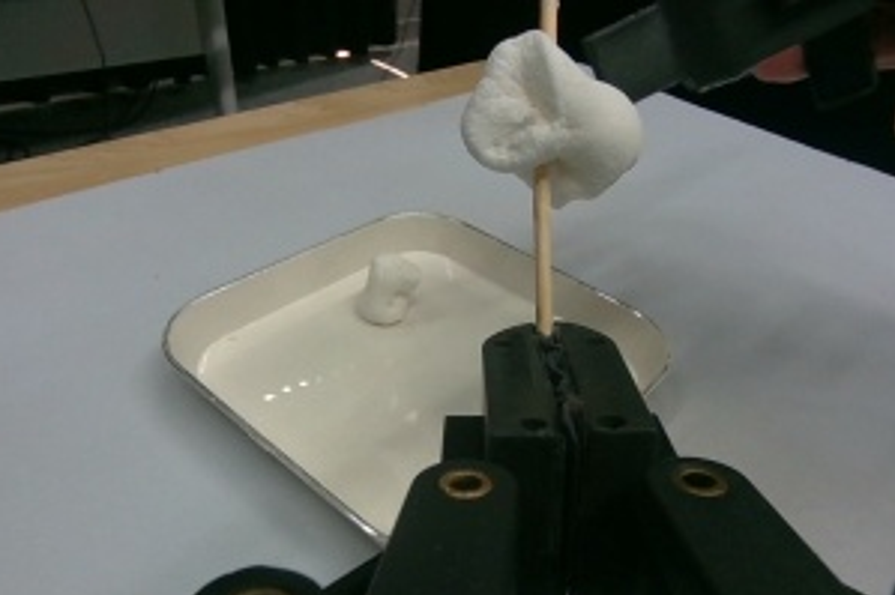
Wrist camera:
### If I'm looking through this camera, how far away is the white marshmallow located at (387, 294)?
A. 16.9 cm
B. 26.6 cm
B

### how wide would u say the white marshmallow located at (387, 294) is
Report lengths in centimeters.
1.9 cm

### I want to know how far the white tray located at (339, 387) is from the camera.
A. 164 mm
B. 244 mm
B

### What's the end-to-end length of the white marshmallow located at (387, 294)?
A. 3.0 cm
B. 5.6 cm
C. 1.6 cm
A

